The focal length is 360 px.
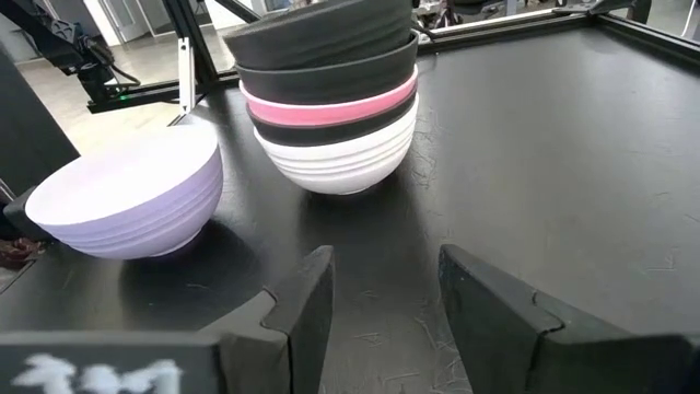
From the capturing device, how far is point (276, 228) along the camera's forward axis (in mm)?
322

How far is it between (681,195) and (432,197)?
183mm

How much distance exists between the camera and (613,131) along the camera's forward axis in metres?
0.34

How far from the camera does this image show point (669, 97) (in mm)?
374

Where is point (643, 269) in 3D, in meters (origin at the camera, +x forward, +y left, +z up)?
(0.219, -0.183, -0.045)

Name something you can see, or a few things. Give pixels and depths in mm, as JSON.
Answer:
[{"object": "top black bowl", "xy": [324, 31], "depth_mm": 222}]

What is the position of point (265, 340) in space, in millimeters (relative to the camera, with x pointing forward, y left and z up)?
(49, 12, -20)

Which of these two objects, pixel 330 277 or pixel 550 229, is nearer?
pixel 330 277

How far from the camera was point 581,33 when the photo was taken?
0.59 metres

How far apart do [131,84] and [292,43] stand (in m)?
0.73

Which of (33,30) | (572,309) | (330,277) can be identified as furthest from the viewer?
(33,30)

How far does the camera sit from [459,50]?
25.08 inches

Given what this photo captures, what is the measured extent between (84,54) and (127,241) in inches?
25.94

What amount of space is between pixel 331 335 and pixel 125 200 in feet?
0.82

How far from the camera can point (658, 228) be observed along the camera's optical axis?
242mm

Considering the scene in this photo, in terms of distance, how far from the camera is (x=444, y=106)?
18.15 inches

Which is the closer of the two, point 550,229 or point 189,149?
point 550,229

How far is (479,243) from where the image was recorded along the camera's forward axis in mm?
262
